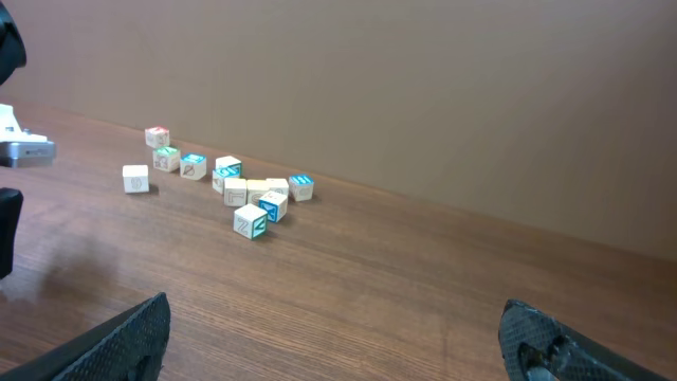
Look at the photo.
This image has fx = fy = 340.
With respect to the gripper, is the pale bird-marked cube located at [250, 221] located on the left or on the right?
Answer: left
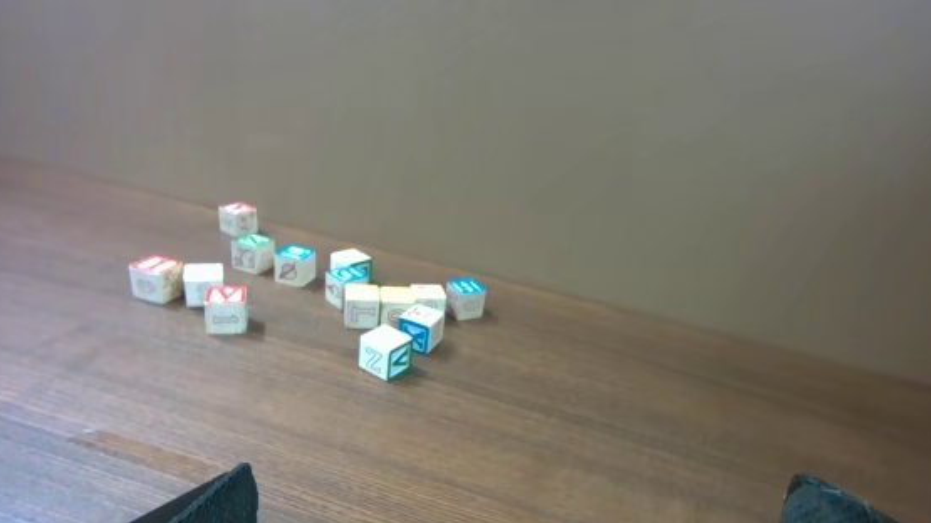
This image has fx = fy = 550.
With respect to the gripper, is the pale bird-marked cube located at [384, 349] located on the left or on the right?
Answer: left
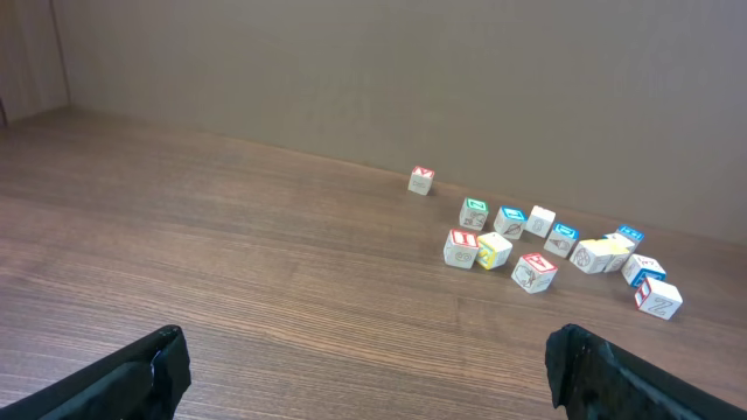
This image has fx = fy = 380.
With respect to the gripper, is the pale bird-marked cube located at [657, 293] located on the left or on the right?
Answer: right
